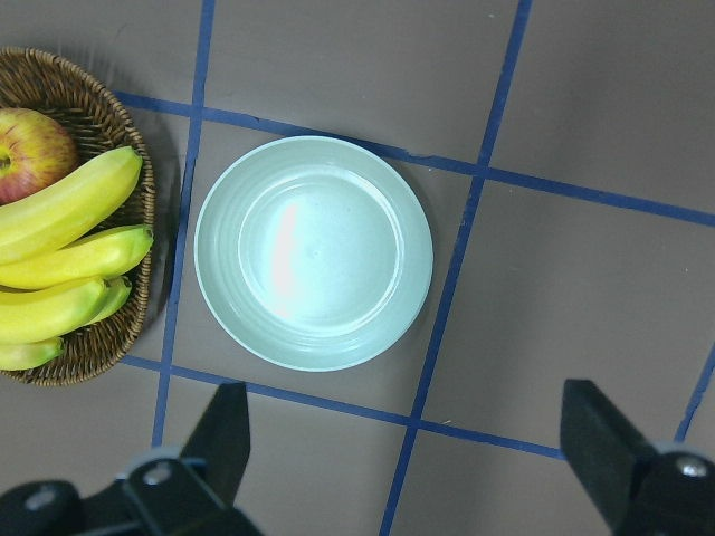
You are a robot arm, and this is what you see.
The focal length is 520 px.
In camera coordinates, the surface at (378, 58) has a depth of forty-one centimetres.
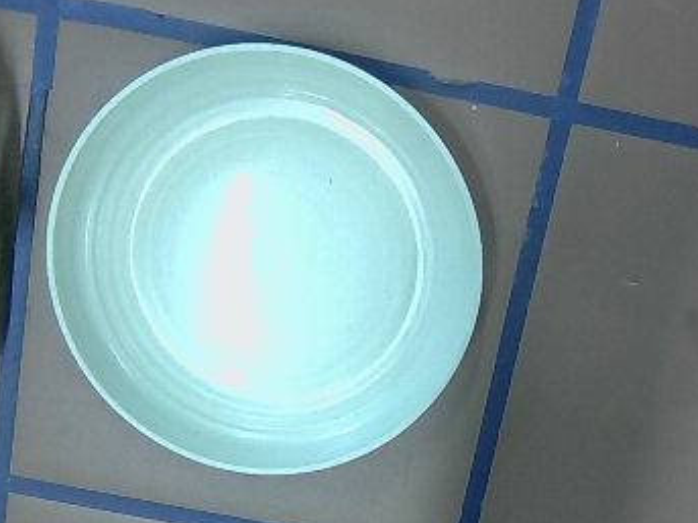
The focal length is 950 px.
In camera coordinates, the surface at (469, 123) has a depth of forty-four centimetres.
